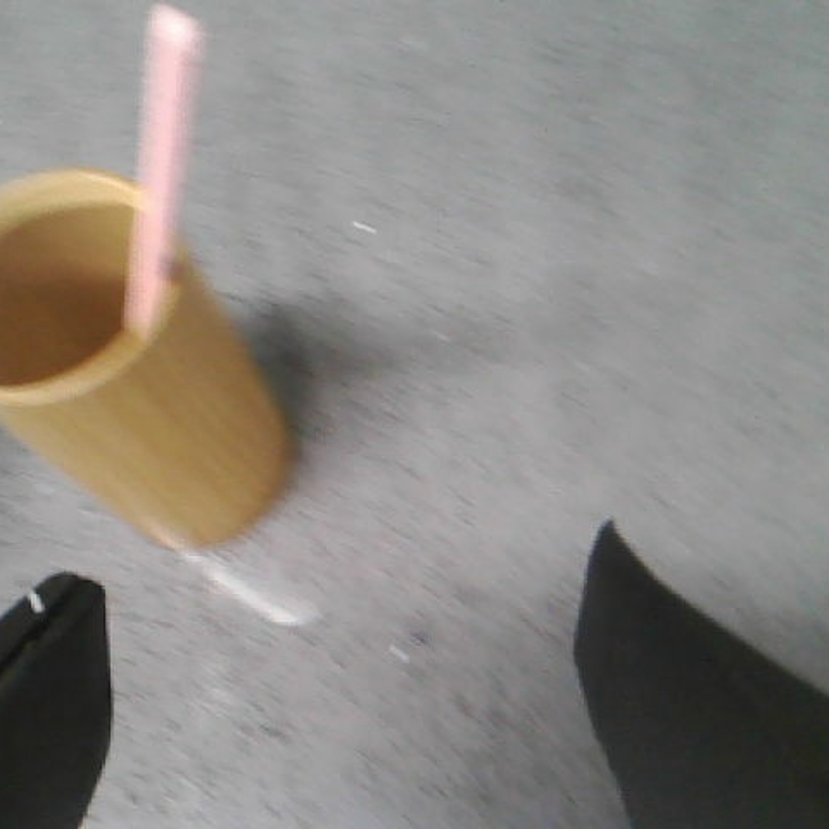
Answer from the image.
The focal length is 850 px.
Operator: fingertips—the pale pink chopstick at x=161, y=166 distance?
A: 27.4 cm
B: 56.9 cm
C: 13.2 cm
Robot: C: 13.2 cm
